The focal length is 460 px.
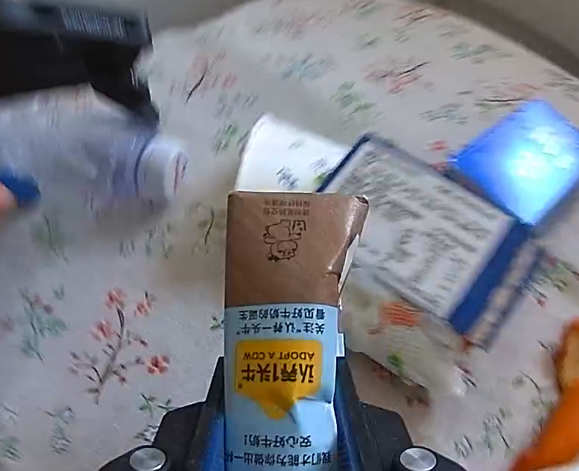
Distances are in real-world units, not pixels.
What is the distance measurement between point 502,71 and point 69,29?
12.75 inches

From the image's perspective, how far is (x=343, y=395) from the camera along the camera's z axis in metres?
0.097

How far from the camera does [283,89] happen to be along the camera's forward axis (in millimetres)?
319

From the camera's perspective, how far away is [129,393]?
19.6 cm

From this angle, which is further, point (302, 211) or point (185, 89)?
point (185, 89)

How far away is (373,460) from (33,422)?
0.181 meters

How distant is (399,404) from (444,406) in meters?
0.022

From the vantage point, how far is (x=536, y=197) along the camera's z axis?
8.34 inches

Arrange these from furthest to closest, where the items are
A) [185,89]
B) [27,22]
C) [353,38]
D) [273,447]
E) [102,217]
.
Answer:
[353,38], [185,89], [102,217], [27,22], [273,447]

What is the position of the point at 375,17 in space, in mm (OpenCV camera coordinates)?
(79, -202, 388)

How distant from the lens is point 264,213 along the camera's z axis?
108 millimetres

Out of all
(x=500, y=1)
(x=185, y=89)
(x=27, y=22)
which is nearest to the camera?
(x=27, y=22)

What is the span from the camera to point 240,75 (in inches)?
13.05

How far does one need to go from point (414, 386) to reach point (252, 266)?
13.3cm

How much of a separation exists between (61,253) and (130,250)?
4.3 cm

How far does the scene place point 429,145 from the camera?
0.284m

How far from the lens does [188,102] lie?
12.47 inches

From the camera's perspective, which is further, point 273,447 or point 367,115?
point 367,115

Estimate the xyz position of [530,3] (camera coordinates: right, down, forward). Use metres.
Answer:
(0.483, -0.472, 0.750)

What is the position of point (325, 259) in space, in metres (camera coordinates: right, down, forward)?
(0.008, 0.005, 0.104)

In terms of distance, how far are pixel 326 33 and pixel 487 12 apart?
69.4 centimetres

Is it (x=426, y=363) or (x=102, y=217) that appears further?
(x=102, y=217)

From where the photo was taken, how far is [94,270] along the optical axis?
234 mm
